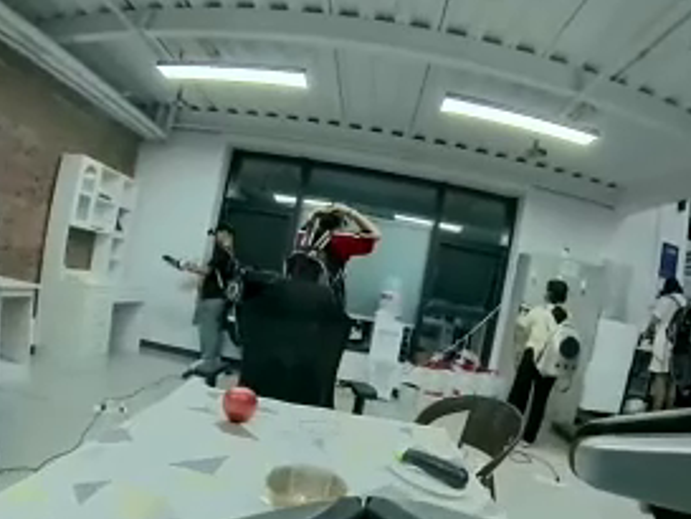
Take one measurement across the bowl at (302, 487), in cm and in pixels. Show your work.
True size ~ 12.1 cm
Opposite edges: (264, 486), (348, 486)
Apparent size = 348 - 264 = 84 px
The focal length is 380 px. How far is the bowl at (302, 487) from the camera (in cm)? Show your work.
Distance from the camera = focal length * true size / apparent size = 380 * 12.1 / 84 = 54.7 cm
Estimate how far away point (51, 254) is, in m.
3.01
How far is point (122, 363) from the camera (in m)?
3.34
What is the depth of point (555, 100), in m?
2.58
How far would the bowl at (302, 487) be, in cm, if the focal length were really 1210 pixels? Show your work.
Distance from the camera = focal length * true size / apparent size = 1210 * 12.1 / 84 = 174.3 cm
